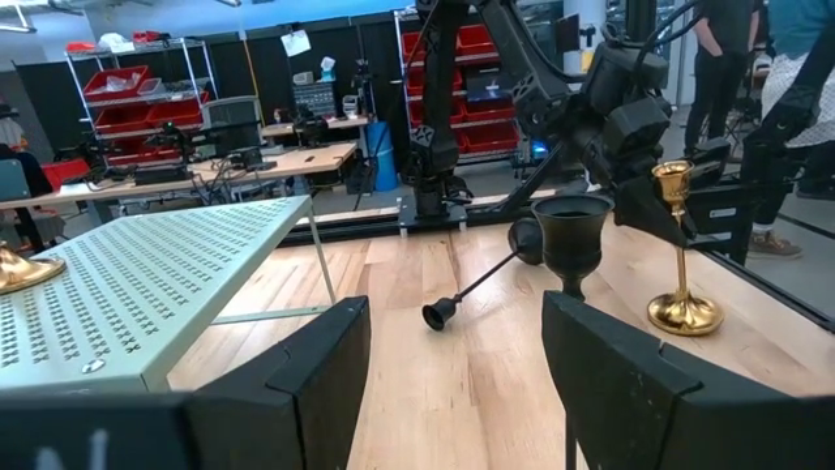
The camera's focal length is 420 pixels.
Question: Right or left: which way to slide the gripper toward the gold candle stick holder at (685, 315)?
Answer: Right.

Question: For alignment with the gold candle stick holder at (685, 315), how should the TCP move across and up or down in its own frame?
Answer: Right 24.7 cm; down 15.4 cm.

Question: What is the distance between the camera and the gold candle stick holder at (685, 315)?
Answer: About 40.9 cm.

